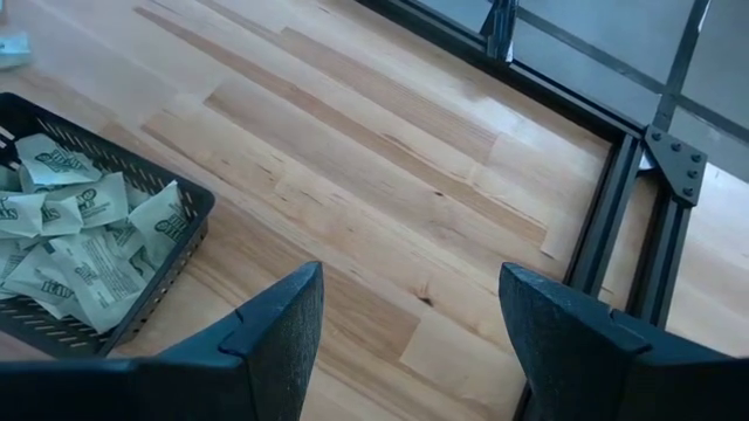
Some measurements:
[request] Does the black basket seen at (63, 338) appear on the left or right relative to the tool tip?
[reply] Left.
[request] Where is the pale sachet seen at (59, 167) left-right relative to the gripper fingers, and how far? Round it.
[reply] 22 centimeters left.
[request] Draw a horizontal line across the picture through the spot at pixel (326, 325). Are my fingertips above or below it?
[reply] Above.
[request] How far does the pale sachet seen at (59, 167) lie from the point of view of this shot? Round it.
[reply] Roughly 24 centimeters.
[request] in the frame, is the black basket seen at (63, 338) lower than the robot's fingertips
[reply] Yes.
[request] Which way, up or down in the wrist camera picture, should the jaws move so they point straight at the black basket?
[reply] Down.
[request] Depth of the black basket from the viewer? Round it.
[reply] Roughly 20 centimeters.
